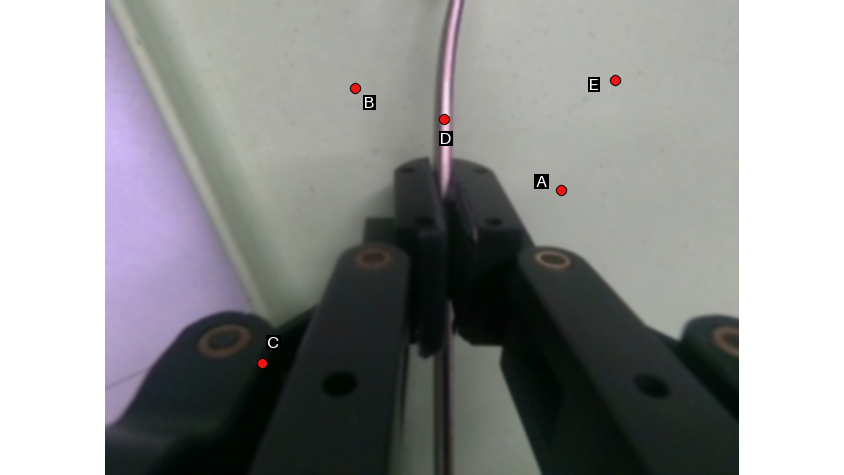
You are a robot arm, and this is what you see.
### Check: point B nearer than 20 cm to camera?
yes

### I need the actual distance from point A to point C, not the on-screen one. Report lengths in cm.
8.7 cm

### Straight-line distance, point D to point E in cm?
5.2 cm

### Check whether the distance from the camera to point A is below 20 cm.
yes

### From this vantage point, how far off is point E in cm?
11.7 cm

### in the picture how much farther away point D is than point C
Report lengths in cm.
4.0 cm

